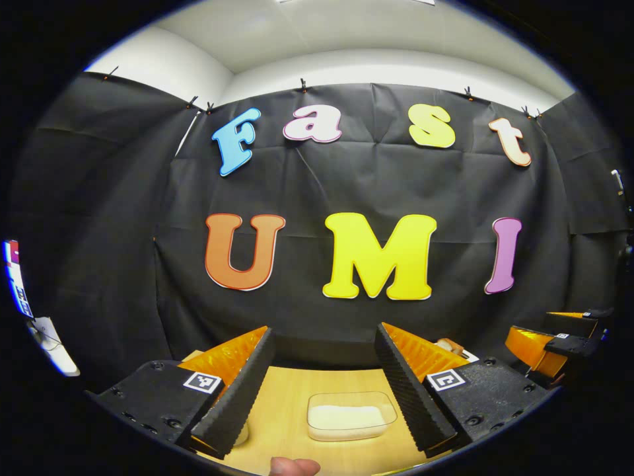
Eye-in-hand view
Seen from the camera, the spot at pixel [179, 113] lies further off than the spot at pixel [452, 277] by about 22.1 cm.
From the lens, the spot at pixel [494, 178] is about 45.8 cm away.
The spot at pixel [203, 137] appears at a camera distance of 81.4 cm.
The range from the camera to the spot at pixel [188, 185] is 77.7 cm.
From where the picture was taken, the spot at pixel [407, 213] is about 57.5 cm away.
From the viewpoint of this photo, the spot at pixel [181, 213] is 75.3 cm away.
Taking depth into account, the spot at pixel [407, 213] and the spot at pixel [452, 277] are 26.0 cm apart.
